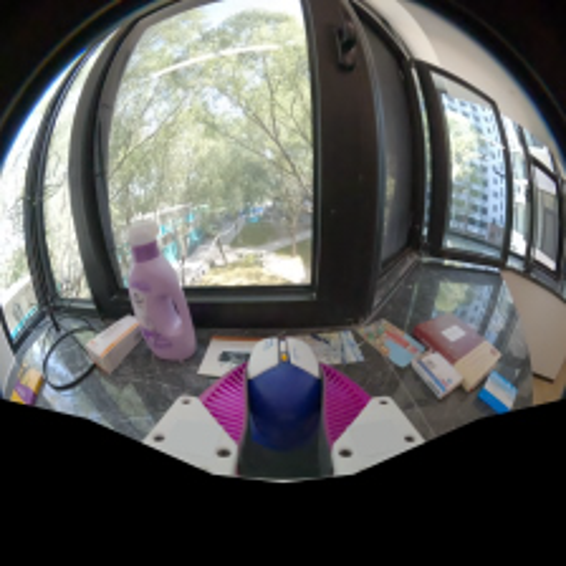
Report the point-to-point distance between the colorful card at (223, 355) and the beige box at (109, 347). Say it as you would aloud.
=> Twenty-six centimetres.
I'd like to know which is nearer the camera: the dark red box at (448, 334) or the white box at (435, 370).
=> The white box.
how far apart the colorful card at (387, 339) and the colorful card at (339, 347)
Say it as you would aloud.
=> Twelve centimetres.
